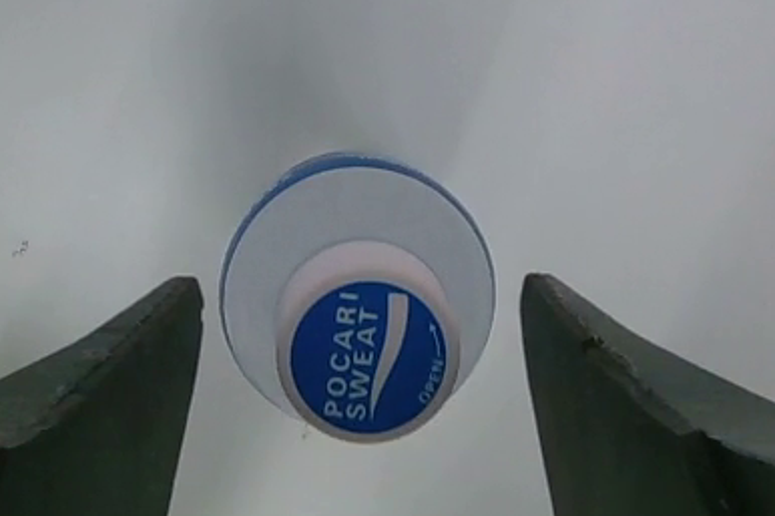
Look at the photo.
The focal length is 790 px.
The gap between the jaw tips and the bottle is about 0.9 inches.
